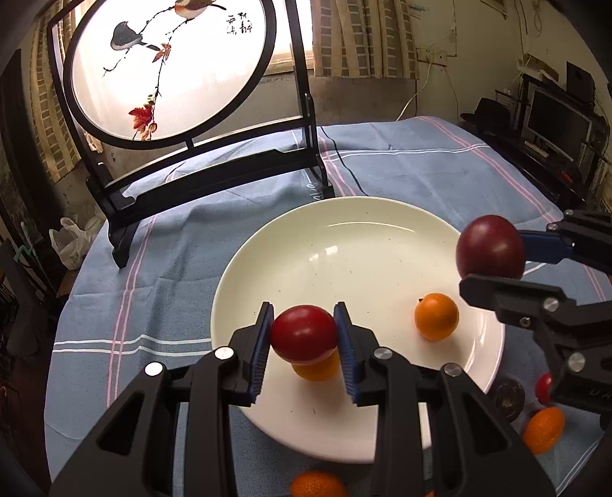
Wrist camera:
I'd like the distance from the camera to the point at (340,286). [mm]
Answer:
219
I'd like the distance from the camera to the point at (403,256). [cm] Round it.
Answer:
23
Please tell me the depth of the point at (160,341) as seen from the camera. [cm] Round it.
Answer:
20
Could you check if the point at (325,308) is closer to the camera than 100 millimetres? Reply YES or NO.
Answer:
NO
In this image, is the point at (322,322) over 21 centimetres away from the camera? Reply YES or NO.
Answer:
NO
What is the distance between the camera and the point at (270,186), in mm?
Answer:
372
